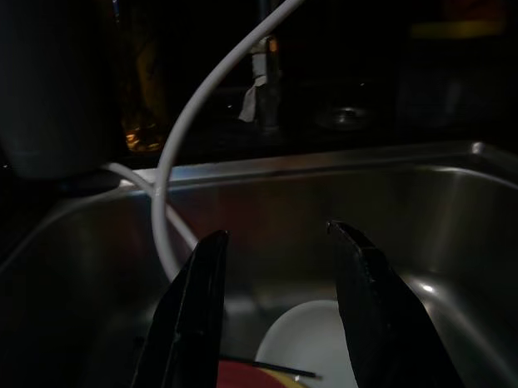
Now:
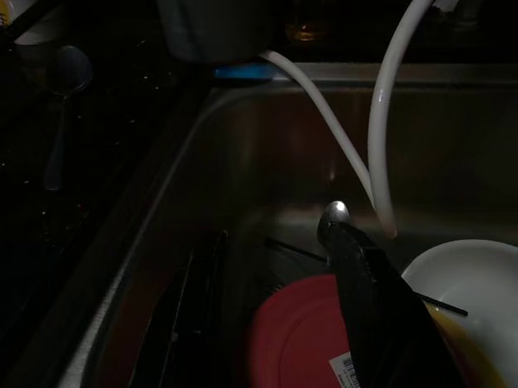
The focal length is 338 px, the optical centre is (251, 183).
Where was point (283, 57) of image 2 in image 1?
[124, 166]
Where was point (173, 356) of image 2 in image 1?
on the gripper
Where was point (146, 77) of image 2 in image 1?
out of view
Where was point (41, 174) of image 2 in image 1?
out of view
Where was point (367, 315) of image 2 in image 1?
on the gripper
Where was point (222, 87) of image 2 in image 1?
[69, 198]
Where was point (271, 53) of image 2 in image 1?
[111, 164]
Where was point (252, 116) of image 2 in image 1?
[99, 220]
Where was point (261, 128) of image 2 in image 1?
[110, 230]
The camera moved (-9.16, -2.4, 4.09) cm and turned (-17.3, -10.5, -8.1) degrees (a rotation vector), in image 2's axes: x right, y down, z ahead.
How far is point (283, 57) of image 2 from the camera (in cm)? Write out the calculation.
Match in image 1: (124, 166)
Lens distortion: small
Corrected for the turn = (124, 166) rotated by (17.3, 10.5, 8.1) degrees = (196, 48)
Disparity in x = 196 - 283 = -87 px
Pixels from centre = 196 - 251 = -55 px
Depth = (focal length * move right - pixels from centre * move ahead) / disparity = (338 * (-9.16) - (-55) * 4.09) / (-87) = (-3096.08 - (-224.95)) / (-87) = -2871.13 / (-87) = 33.0 cm
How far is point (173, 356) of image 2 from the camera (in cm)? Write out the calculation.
Match in image 1: it moves with the camera, so can't triangulate
Estimated depth ≈ 6.3 cm
